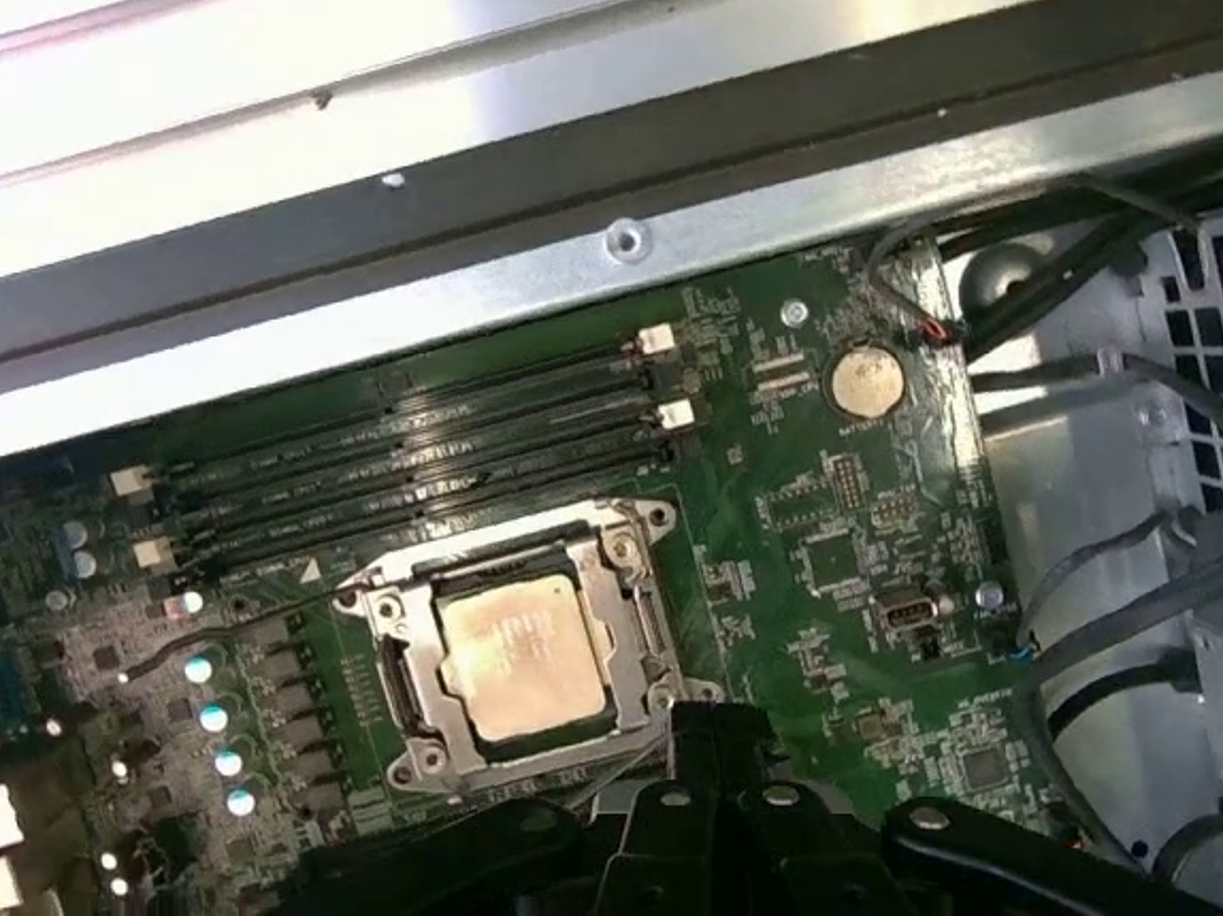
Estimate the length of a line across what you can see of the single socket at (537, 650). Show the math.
Actual size ≈ 8.3 cm
Edge pixels: (384, 692), (659, 618)
Size in the image = √((659 - 384)² + (692 - 618)²) = 285 px
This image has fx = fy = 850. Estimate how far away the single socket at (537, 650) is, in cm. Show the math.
Depth = focal length · actual size / size in the image = 850 · 8.3 / 285 = 24.8 cm
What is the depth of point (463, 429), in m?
0.244
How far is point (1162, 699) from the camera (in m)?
0.267
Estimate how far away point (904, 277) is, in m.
0.243
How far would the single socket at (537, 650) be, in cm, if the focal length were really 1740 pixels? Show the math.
Depth = focal length · actual size / size in the image = 1740 · 8.3 / 285 = 50.7 cm
